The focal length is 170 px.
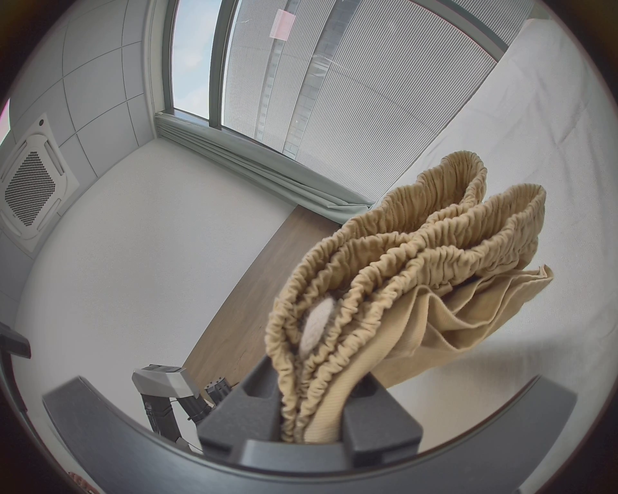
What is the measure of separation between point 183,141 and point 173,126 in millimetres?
208

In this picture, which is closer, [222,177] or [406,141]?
[406,141]

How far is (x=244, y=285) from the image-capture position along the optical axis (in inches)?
37.58

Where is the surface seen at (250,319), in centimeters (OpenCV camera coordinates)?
(-32.1, 40.6, 86.8)

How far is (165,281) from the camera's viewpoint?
0.834 m

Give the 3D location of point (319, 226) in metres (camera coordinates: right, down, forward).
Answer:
(0.088, -0.170, 1.318)

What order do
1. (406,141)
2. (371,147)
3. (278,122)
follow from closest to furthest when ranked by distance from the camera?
(406,141) < (371,147) < (278,122)

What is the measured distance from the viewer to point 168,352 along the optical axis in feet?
2.129

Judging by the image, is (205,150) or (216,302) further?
(205,150)

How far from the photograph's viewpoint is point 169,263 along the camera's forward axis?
0.890 metres

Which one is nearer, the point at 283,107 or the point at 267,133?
the point at 283,107

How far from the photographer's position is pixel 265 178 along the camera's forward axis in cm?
125.3

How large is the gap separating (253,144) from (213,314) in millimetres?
1226

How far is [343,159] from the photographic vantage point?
1.063 metres

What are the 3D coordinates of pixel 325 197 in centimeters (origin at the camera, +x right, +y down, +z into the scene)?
(12.8, -36.3, 119.1)

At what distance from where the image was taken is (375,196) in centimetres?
114.2

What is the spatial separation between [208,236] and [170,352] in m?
0.768

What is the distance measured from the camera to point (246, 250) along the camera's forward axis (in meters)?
1.095

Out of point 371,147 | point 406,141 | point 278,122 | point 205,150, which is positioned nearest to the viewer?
point 406,141

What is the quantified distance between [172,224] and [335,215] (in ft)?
3.991

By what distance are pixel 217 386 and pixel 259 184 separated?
1396 mm

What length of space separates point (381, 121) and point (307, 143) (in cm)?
53.9

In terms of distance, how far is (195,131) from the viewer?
1.155 meters
